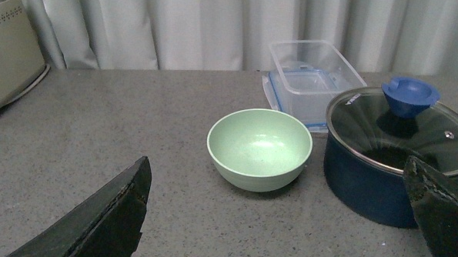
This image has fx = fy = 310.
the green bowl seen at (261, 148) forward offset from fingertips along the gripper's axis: 280 millimetres.
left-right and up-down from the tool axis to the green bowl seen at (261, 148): Right by 13 millimetres, down by 226 millimetres.
